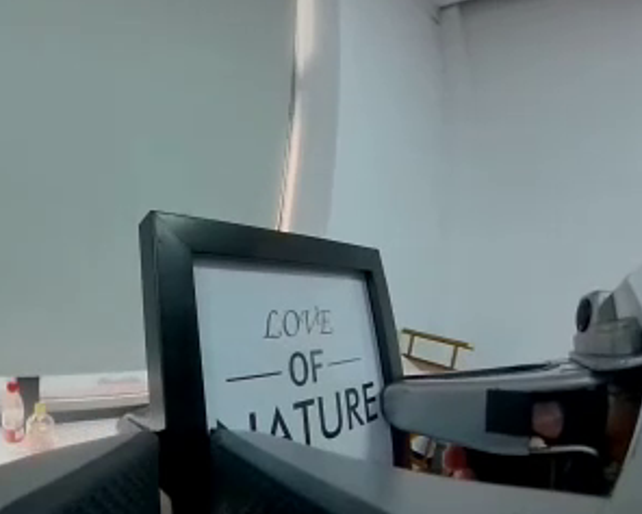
### What's the depth to the surface at <298, 302>? (in inches)
6.4

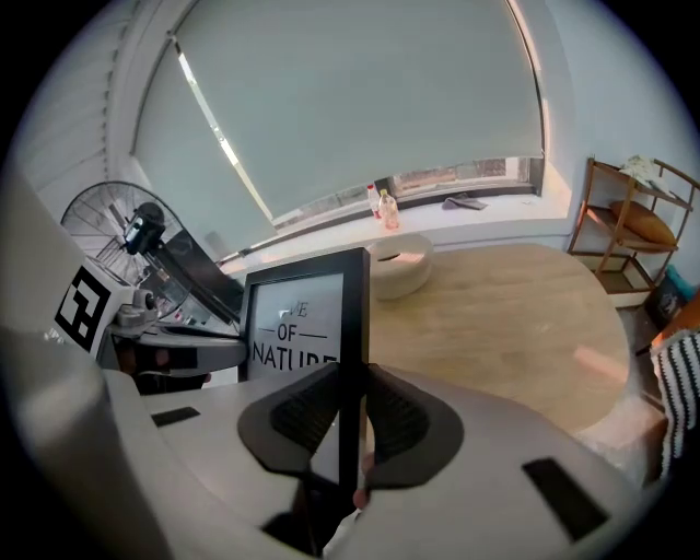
### What's the depth to the surface at <270, 253>? (in inches)
59.7

